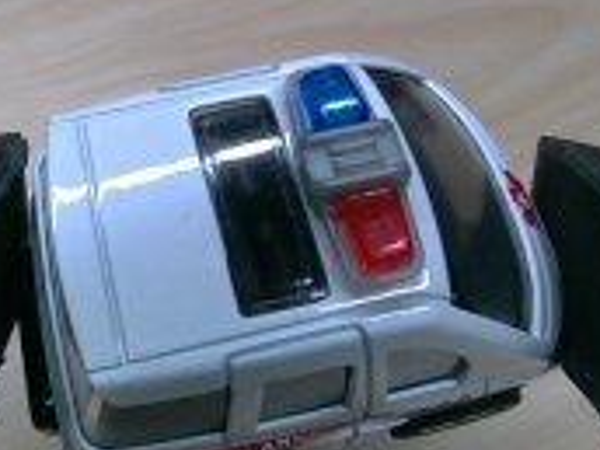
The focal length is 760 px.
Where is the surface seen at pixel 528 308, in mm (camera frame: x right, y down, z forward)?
(21, 8, 76)

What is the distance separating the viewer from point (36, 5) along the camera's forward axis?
0.563ft

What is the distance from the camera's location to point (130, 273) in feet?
0.201

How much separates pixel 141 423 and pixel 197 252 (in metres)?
0.016

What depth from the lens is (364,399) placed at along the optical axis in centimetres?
6.9

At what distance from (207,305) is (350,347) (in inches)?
0.47

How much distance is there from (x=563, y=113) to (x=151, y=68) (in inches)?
3.61

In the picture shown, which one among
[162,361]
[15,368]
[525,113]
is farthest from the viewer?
[525,113]

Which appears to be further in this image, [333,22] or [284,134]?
[333,22]

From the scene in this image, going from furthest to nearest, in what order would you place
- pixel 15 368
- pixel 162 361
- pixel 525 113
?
pixel 525 113 > pixel 15 368 > pixel 162 361

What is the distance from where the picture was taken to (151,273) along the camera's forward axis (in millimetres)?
61

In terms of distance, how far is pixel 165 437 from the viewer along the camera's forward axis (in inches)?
2.67

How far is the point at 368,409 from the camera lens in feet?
0.235

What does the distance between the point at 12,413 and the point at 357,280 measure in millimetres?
96

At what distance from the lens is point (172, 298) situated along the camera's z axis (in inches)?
2.40

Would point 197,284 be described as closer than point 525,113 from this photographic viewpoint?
Yes

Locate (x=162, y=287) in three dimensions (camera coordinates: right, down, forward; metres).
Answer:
(-0.011, 0.005, 0.061)

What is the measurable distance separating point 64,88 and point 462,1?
9.6cm

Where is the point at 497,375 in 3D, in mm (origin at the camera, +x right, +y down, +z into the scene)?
(18, 14, 75)

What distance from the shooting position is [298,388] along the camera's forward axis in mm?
67

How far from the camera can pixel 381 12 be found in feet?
0.587

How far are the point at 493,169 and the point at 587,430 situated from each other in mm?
82

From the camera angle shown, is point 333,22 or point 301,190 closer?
point 301,190
